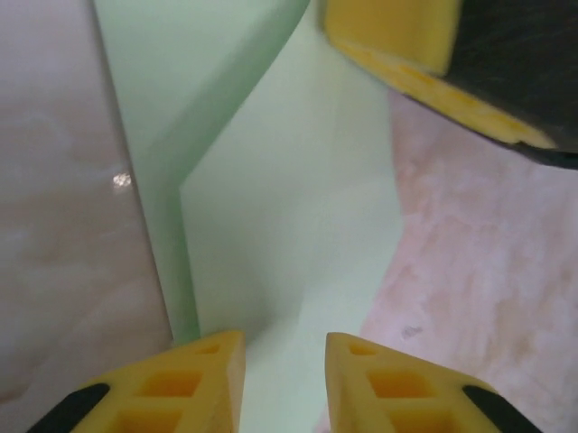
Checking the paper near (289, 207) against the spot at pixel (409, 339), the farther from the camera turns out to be the spot at pixel (409, 339).
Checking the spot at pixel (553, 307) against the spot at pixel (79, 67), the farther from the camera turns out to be the spot at pixel (553, 307).
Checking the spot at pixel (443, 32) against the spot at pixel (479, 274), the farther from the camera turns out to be the spot at pixel (479, 274).
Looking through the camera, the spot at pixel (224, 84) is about 9.6cm away.
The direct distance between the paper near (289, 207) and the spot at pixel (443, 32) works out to 6.4cm.
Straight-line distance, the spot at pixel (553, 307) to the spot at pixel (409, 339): 15.7cm.
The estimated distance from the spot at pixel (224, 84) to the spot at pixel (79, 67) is 3.5cm.
